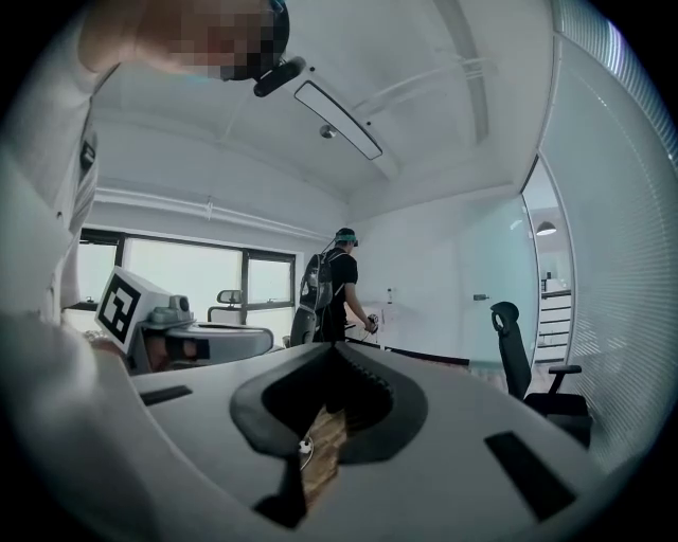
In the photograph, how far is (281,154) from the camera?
2185 millimetres

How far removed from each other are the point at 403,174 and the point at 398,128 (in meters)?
0.901

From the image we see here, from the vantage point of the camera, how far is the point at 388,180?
2.857 meters

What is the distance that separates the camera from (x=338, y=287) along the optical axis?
1.308 metres

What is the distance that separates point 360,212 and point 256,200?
2.073 metres

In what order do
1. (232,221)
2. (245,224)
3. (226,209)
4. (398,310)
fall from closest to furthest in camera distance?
(226,209) → (232,221) → (245,224) → (398,310)

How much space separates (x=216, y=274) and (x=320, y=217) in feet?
6.553

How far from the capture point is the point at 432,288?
7.206 feet

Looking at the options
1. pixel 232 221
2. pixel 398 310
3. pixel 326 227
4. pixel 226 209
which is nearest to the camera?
pixel 226 209

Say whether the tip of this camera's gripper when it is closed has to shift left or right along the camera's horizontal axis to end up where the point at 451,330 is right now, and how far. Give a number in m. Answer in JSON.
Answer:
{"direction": "right", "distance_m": 1.664}

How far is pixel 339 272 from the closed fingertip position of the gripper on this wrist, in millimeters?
1207

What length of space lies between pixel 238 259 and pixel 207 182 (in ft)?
3.893

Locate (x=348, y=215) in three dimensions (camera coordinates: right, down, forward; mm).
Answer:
(216, -1144, 3514)

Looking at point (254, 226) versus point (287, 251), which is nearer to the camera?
point (254, 226)

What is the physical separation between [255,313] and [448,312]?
2.955m

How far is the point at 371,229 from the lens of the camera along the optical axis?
3.035 metres

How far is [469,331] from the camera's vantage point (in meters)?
1.760

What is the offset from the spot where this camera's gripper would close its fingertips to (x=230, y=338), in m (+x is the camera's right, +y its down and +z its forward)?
(-0.088, 0.011, 0.011)

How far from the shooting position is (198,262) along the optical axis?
1.810 m

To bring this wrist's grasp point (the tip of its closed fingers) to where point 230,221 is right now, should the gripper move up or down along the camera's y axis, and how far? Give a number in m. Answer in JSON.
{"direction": "up", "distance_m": 0.619}

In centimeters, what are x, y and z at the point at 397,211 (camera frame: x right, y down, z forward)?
(106.5, -98.1, 267.8)

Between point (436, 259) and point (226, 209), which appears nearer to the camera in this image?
point (226, 209)

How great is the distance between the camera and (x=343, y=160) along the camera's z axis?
2.503m

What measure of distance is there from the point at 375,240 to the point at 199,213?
2739 millimetres

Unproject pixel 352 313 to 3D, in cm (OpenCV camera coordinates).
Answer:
(21.8, 76.6, 245.2)

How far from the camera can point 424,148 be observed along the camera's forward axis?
219.4 cm

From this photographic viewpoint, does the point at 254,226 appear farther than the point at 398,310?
No
